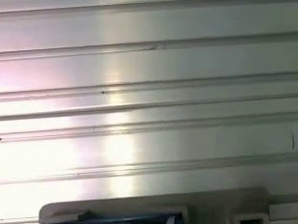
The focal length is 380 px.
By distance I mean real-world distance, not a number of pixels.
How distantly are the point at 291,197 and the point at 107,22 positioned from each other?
25.0 centimetres

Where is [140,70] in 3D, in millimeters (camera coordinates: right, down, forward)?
(-7, -40, 386)

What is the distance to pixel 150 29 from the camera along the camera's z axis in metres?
0.391

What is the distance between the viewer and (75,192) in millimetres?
374

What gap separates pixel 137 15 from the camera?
0.394 m

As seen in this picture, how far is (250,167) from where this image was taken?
14.28 inches

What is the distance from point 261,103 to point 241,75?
3.5 cm

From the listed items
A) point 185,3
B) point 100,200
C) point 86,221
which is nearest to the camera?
point 86,221

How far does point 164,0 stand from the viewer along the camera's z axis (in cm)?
39.4

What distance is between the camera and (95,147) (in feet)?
1.244

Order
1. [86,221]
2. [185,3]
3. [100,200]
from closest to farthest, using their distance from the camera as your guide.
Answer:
[86,221]
[100,200]
[185,3]

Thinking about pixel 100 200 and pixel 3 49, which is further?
pixel 3 49

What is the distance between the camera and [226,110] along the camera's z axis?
37.3 cm

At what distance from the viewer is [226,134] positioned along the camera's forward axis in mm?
370

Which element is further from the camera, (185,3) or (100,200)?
(185,3)

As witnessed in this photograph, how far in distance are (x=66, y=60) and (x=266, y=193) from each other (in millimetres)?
236

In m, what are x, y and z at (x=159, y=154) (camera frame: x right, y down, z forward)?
(0.011, 0.042, 0.373)

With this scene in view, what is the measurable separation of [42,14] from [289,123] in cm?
26.7

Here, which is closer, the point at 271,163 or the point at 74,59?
the point at 271,163

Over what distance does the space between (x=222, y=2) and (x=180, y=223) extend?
0.222 meters

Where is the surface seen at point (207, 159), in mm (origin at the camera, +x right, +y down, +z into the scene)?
(57, 47, 368)

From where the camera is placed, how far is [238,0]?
0.387 meters

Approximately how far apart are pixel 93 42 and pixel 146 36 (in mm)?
52
